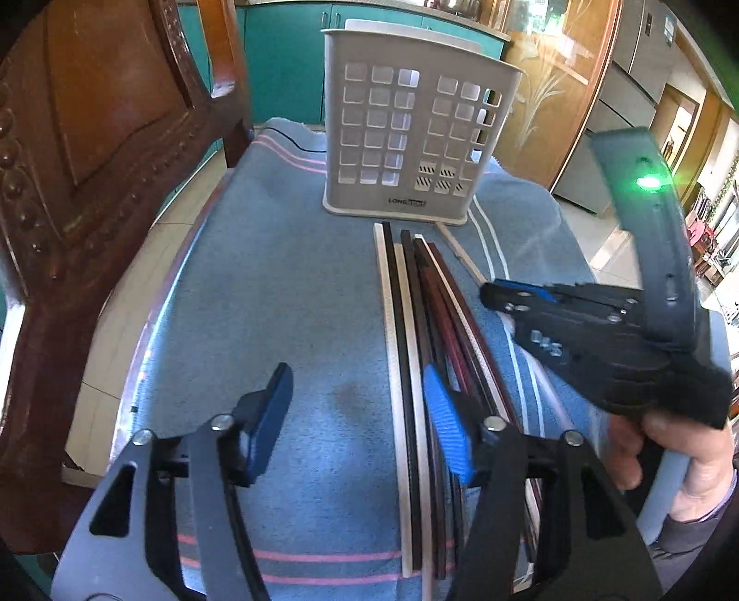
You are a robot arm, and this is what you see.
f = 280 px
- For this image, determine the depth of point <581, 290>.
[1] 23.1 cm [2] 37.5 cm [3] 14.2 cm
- [3]
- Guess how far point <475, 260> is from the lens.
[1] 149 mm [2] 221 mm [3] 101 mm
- [2]
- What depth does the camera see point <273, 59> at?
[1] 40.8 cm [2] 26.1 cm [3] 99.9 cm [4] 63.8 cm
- [3]
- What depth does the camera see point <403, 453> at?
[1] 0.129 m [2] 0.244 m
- [1]
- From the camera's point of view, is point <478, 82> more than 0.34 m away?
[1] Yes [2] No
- [2]
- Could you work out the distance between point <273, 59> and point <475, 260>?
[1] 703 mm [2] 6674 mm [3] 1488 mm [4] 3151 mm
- [3]
